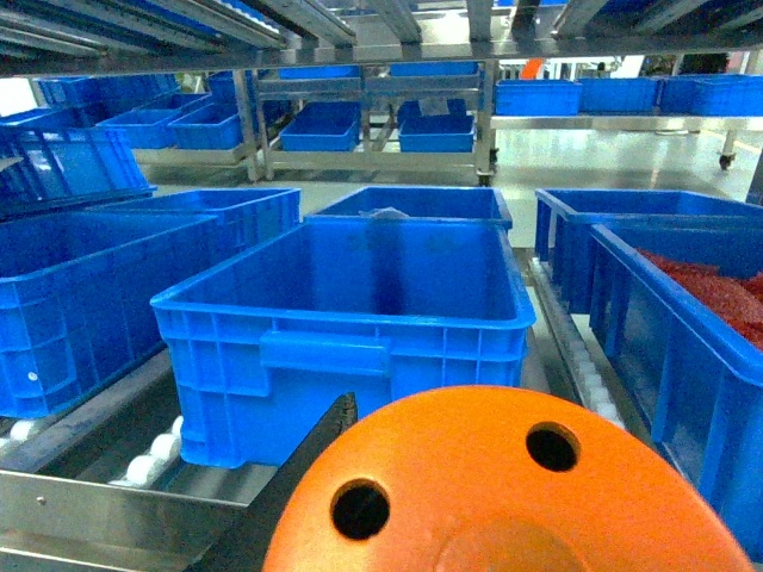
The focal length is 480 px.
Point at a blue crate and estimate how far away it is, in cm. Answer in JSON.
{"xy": [255, 342], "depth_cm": 39.2}
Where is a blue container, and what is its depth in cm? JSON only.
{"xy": [84, 273], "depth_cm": 55.3}
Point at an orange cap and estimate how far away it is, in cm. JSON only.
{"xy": [461, 479], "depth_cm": 6.8}
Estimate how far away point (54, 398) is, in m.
0.529
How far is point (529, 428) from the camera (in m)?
0.076
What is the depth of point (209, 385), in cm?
41.9
